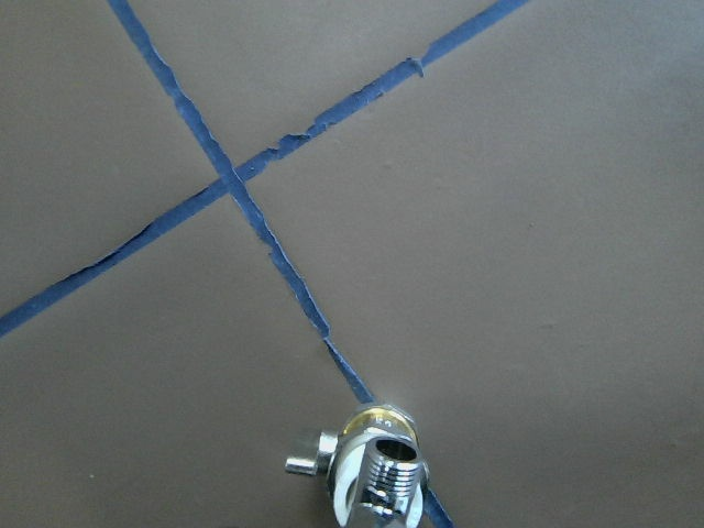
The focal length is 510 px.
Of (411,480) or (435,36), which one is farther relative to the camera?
(435,36)

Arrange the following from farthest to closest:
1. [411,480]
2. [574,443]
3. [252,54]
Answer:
[252,54]
[574,443]
[411,480]

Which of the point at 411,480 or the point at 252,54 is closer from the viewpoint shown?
the point at 411,480

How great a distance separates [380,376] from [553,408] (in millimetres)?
98

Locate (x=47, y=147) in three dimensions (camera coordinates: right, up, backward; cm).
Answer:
(-18.1, 6.8, -30.1)

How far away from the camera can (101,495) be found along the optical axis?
11.32 inches

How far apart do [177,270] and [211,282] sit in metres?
0.021

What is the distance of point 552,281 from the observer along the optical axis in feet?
0.940

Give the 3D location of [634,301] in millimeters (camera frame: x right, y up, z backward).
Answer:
(157, -22, -284)

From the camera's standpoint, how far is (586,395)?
28.2 centimetres

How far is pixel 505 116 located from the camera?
293 millimetres

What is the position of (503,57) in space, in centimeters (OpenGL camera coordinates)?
(8.7, 11.9, -29.5)

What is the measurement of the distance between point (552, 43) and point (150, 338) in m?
0.288

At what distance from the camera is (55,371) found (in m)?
0.293

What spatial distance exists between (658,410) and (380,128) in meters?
0.222

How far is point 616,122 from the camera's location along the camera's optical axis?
290mm

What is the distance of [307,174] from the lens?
29.5cm

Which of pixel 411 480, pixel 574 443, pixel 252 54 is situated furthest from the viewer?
pixel 252 54

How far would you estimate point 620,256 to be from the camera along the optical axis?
11.25 inches

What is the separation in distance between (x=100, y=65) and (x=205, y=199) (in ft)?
0.342

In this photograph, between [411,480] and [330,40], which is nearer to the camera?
[411,480]

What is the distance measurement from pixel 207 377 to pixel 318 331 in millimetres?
69

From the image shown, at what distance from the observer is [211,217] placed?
11.63 inches
